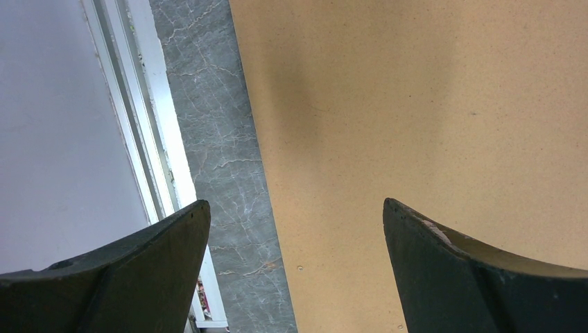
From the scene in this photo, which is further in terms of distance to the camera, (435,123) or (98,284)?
(435,123)

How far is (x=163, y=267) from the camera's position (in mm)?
96

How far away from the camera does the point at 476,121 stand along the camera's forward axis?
0.673 ft

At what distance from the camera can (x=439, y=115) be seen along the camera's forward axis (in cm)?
20.6

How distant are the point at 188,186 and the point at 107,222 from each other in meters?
0.08

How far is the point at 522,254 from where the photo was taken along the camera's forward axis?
9.26 inches

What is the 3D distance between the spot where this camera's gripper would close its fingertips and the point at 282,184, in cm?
8.6

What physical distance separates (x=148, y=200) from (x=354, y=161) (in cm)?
21.6

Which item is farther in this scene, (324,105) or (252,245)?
(252,245)

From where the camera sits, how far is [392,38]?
0.19 m

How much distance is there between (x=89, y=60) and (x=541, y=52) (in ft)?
1.12

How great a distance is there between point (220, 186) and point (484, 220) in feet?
0.68

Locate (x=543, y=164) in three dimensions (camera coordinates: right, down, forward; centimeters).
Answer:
(17.3, -0.2, 21.0)

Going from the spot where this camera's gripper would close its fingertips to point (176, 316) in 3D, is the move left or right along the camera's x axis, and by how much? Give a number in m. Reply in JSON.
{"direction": "left", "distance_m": 0.042}

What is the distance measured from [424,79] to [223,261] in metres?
0.22

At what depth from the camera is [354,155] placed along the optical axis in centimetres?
22.2

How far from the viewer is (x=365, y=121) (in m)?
0.21

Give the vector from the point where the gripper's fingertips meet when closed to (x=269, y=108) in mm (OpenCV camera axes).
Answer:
(-19, -61, 67)

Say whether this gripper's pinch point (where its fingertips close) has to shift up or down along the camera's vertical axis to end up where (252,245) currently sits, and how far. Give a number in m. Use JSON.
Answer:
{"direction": "down", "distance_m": 0.049}

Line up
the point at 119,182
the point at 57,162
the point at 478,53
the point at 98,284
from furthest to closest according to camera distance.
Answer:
the point at 119,182, the point at 57,162, the point at 478,53, the point at 98,284

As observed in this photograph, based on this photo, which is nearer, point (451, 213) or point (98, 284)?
point (98, 284)

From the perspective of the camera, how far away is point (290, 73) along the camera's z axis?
20.6cm

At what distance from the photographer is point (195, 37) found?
206 mm

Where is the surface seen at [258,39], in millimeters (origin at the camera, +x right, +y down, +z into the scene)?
(-27, -86, 201)

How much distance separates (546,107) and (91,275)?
0.842 feet

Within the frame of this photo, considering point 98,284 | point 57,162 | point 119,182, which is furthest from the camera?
point 119,182

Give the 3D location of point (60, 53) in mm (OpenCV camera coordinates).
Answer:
(-184, -89, 230)
